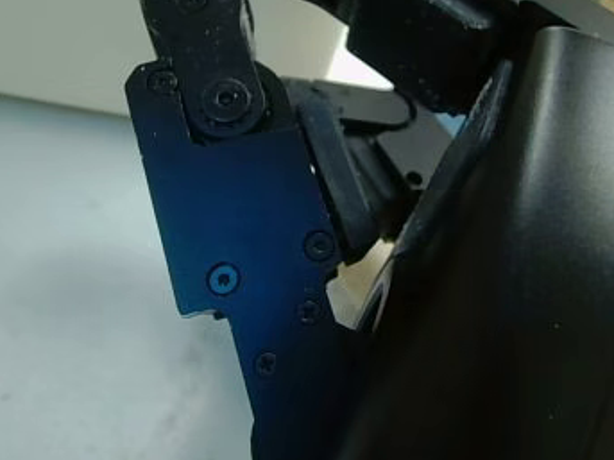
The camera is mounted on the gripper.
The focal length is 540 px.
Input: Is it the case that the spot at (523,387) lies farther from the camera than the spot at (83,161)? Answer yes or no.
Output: no
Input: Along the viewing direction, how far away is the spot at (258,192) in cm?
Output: 7.5cm from the camera.
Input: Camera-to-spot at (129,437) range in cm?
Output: Looks like 15.3cm.
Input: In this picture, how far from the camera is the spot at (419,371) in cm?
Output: Roughly 5.7cm.
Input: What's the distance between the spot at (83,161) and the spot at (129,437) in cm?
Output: It comes to 10.0cm.
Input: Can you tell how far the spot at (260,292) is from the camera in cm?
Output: About 7.5cm.
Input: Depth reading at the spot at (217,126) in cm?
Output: The spot at (217,126) sits about 7.6cm away.
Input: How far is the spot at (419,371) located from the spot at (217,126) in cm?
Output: Roughly 4.2cm in a straight line.
